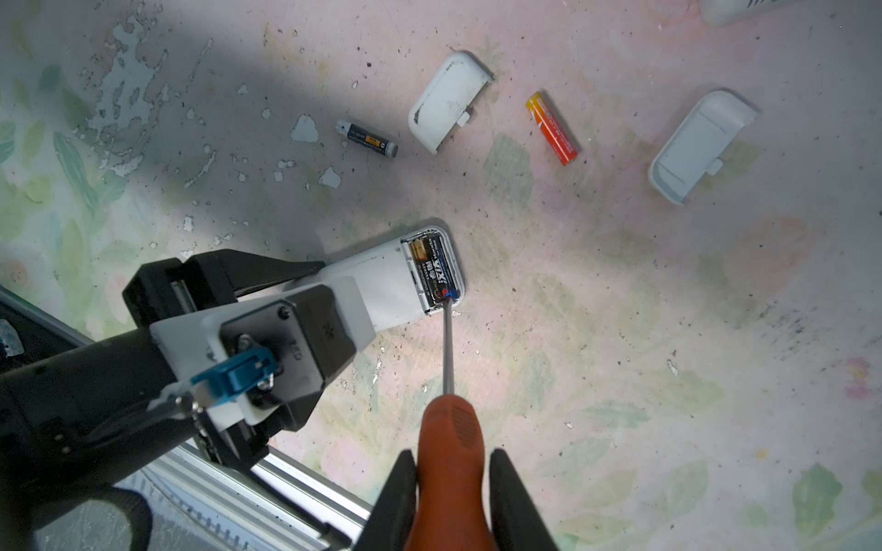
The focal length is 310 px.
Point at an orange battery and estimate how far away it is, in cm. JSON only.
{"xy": [537, 108], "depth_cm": 18.7}
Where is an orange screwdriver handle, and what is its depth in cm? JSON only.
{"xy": [448, 521], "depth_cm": 6.9}
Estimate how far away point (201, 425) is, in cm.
14.2
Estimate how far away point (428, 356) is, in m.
0.24
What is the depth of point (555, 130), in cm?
18.7
